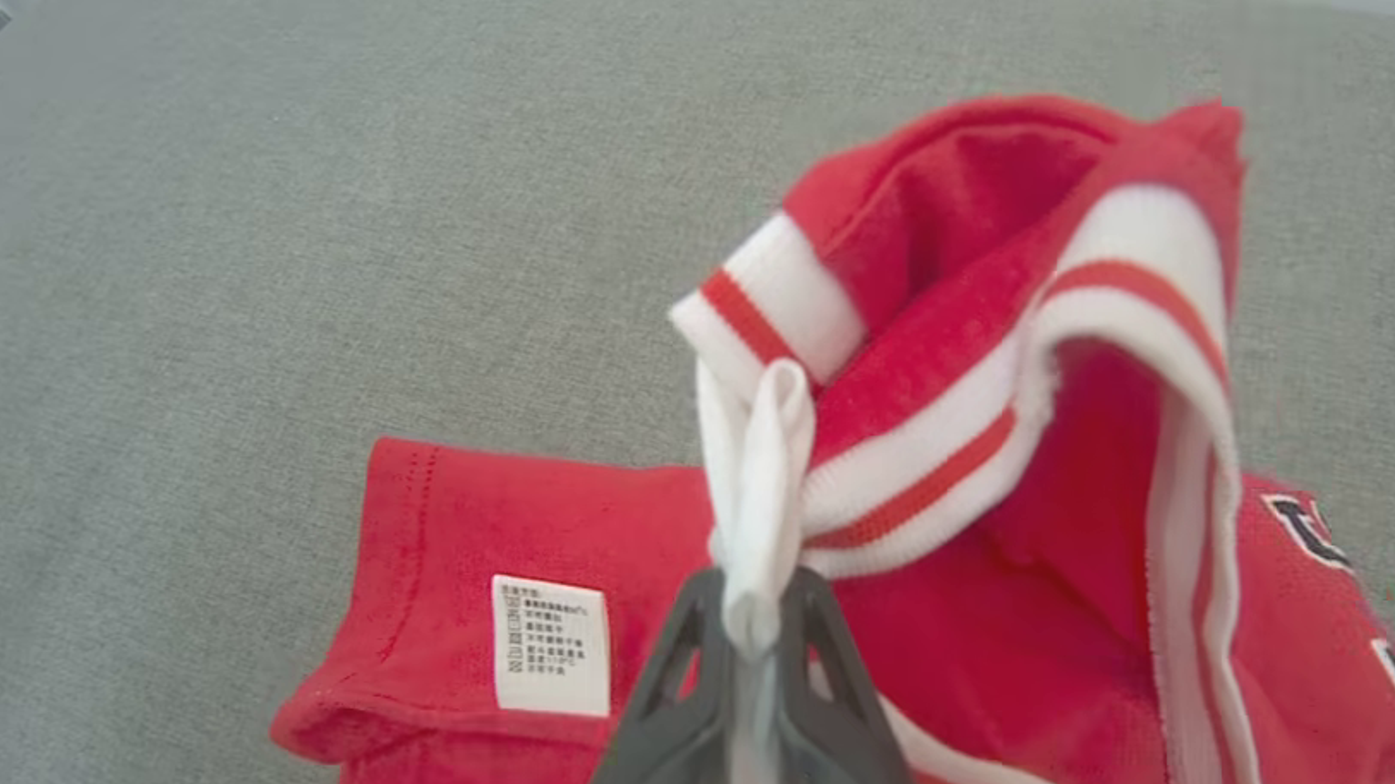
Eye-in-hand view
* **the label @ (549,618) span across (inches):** 1.0
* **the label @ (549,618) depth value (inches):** 7.9
